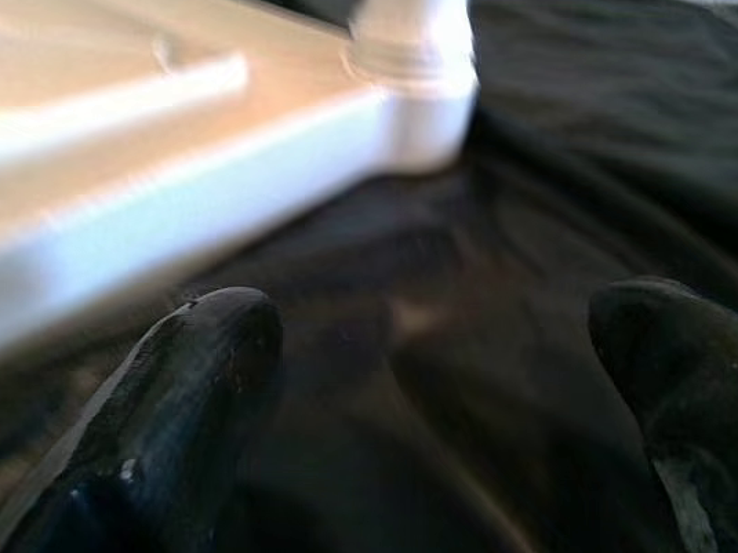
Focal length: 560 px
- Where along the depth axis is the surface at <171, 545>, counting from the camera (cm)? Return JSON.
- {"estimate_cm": 6}
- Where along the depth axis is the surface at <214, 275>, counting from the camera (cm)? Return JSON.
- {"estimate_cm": 15}
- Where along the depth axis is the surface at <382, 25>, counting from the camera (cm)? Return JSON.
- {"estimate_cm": 18}
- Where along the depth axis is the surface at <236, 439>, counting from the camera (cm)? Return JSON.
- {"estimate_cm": 8}
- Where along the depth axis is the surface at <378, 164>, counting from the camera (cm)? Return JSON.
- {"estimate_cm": 21}
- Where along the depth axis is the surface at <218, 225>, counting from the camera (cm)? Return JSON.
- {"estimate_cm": 15}
